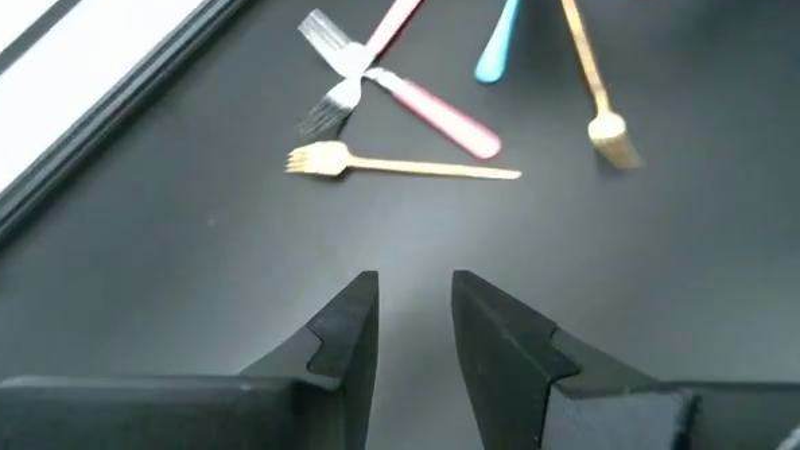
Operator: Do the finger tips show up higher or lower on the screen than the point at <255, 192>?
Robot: Lower
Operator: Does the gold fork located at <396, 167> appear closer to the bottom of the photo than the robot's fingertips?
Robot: No
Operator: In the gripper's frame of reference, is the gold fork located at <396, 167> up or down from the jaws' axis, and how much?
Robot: 3.1cm down
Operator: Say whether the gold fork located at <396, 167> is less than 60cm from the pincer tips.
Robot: Yes
